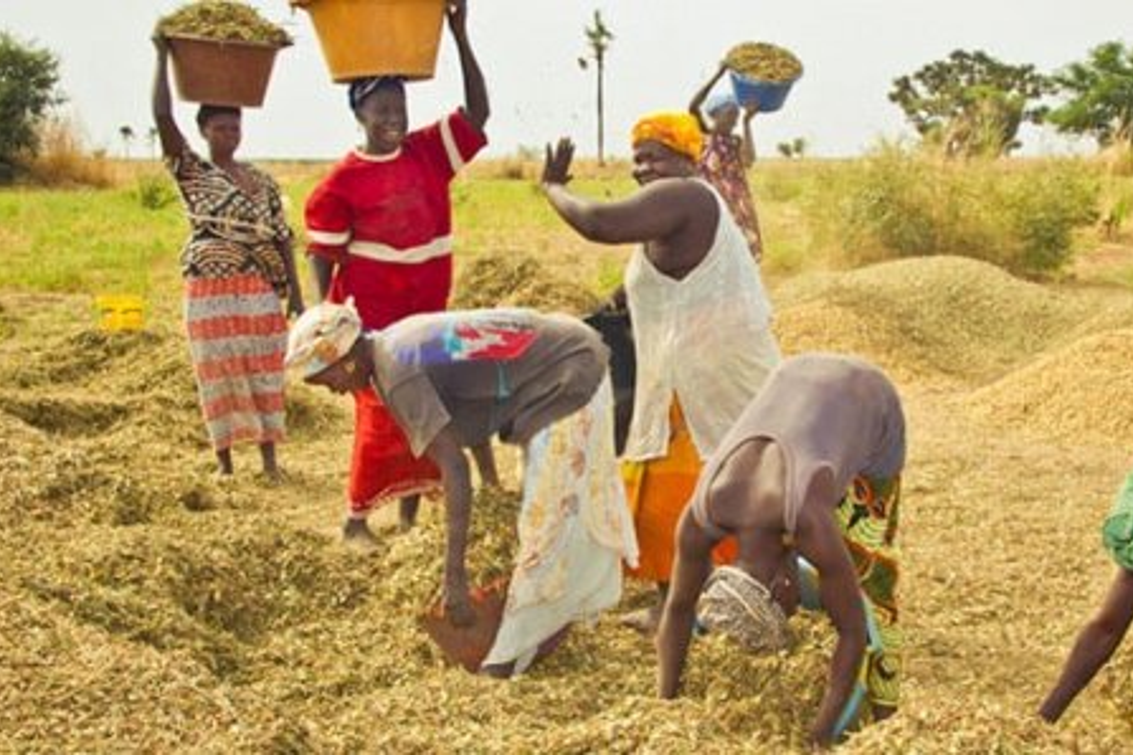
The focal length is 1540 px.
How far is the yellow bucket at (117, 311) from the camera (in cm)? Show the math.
Opposite edges: (96, 308), (144, 308)
True size: about 26.2 cm
Size in pixels = 144 - 96 = 48 px
Distance from the camera = focal length * true size / size in pixels = 1540 * 26.2 / 48 = 840.6 cm
